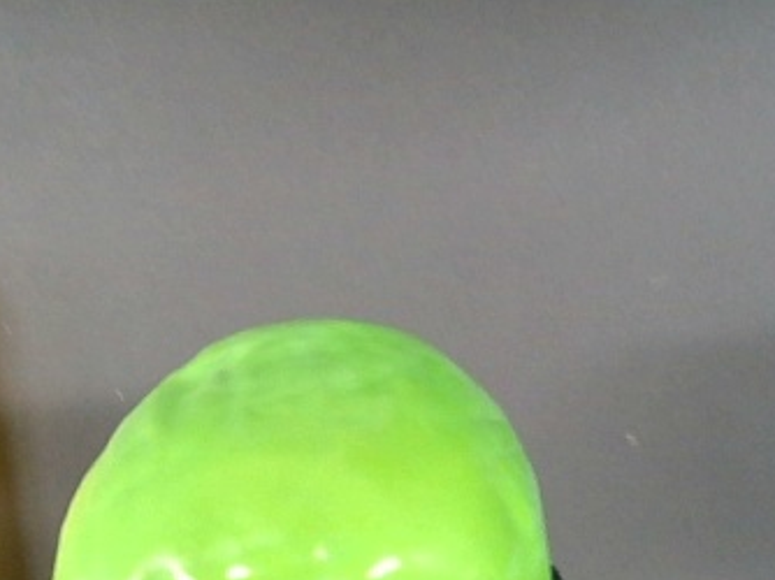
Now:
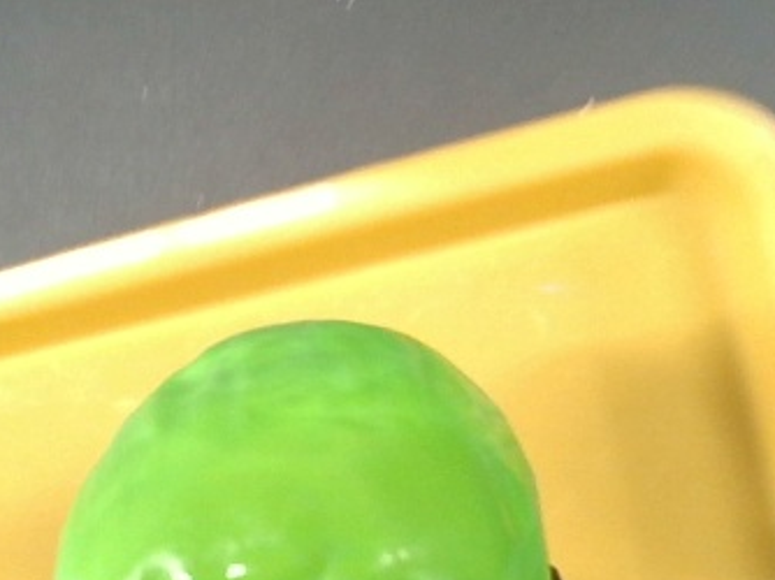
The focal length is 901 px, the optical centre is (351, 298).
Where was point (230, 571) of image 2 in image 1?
moved
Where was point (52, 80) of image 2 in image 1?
out of view
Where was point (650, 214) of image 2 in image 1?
out of view
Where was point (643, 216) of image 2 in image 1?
out of view
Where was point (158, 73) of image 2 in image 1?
out of view
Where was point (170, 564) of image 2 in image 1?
moved
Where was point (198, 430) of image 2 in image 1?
moved
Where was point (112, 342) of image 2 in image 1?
out of view
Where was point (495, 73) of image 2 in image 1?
out of view
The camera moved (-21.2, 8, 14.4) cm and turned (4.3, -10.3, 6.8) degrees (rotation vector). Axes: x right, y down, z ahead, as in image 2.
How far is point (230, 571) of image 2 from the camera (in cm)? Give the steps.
In image 1: it moved, so can't triangulate
Depth by eye: about 11.6 cm
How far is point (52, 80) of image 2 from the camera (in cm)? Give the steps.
In image 1: out of view, so can't triangulate
Depth by eye: about 28.7 cm
